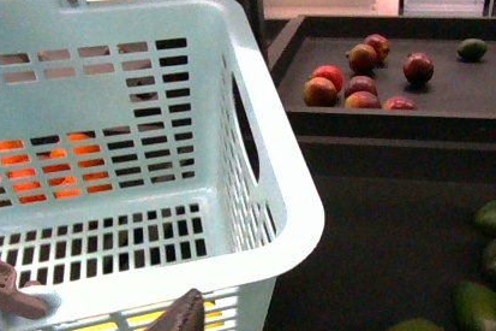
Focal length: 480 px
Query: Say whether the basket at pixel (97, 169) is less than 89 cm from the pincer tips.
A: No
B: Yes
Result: B
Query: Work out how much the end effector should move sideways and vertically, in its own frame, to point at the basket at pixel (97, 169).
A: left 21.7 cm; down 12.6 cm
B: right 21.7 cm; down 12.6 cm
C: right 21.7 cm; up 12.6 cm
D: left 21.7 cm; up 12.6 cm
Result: A
